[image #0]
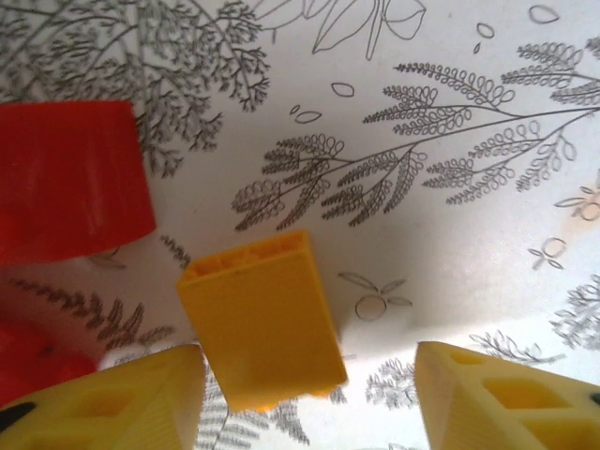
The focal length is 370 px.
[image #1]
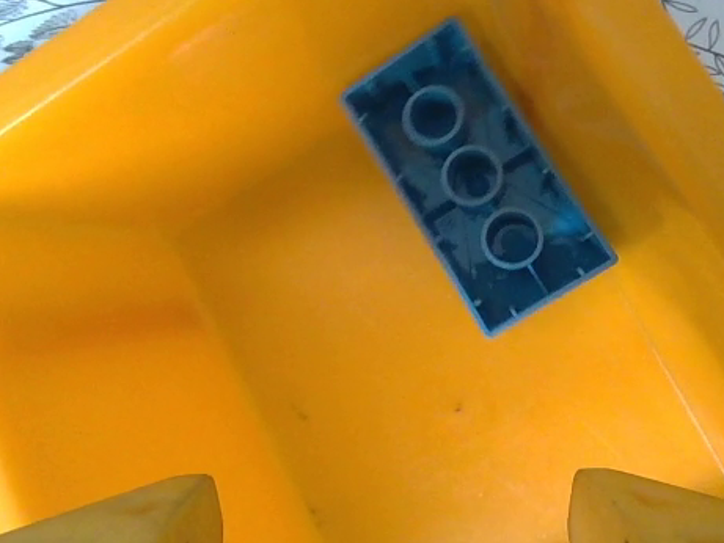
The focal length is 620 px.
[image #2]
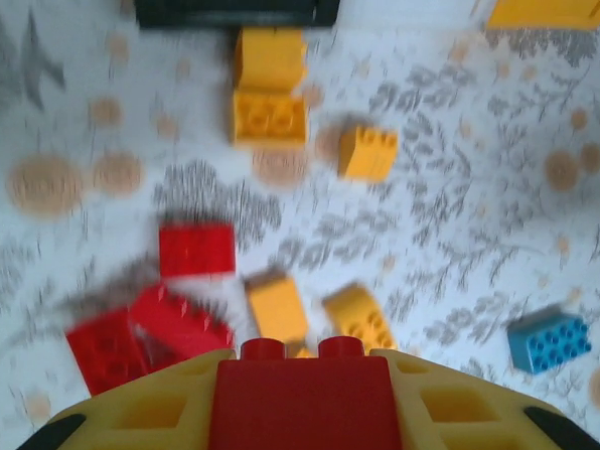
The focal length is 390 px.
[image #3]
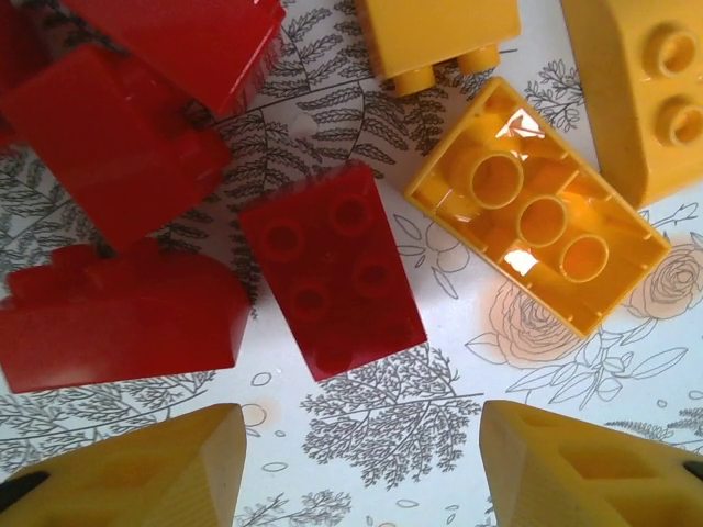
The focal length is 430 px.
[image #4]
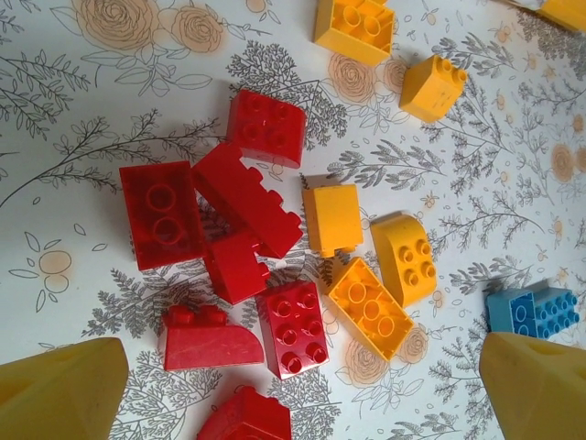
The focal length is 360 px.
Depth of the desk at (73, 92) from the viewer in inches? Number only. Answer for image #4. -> 6.8
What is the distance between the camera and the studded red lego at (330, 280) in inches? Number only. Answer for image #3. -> 4.0
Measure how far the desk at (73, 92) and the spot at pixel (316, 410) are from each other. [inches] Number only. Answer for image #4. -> 8.9
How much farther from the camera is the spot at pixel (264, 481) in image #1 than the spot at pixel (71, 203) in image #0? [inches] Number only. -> 3.6
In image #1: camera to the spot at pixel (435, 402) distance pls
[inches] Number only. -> 6.5
